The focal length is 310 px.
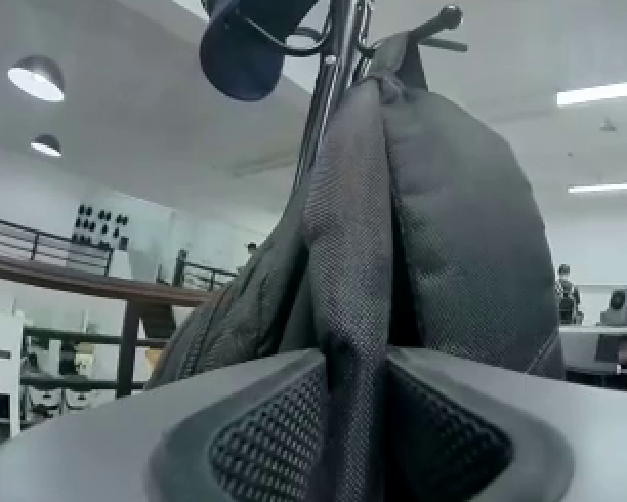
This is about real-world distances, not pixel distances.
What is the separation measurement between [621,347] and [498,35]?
3.378 meters

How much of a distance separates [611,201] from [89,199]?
1103.1cm

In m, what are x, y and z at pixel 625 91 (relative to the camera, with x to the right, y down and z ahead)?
(2.455, -1.179, 1.512)

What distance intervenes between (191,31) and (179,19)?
87 millimetres

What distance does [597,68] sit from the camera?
212.5cm

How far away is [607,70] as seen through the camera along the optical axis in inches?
82.13

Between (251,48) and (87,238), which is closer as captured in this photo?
(251,48)

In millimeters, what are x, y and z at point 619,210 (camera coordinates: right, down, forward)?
(5550, -534, 4064)

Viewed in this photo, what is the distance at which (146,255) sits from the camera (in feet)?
24.403

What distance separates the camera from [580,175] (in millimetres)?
4244

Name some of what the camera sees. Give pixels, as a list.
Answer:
- shoulder strap (355, 269)
- hook (437, 29)

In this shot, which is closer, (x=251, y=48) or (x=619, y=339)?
(x=619, y=339)

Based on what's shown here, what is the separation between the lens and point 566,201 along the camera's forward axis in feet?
15.679

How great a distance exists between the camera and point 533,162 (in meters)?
4.354

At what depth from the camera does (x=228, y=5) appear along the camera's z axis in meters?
0.198

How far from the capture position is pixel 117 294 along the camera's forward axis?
1062mm

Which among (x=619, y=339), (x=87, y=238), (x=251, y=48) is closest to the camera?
(x=619, y=339)

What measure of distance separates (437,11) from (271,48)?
9.751ft
